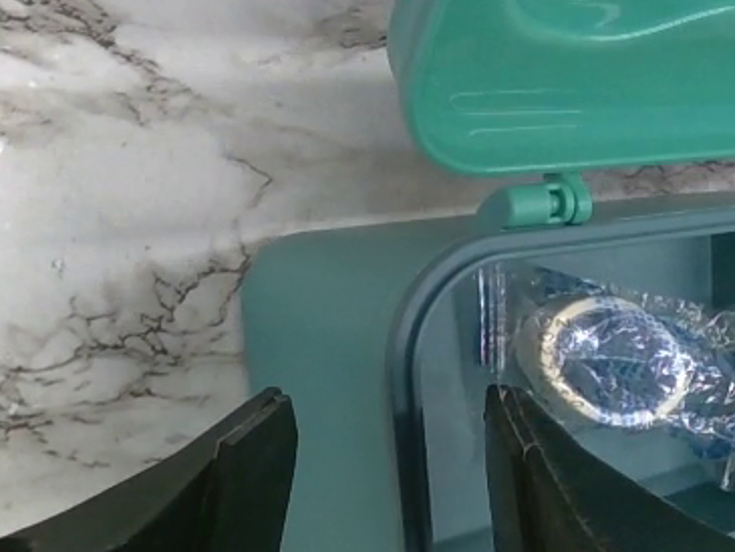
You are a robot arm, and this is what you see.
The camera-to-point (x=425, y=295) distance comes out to 5.6 inches.
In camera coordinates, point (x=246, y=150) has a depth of 10.0 inches.
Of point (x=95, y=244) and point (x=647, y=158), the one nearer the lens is point (x=647, y=158).
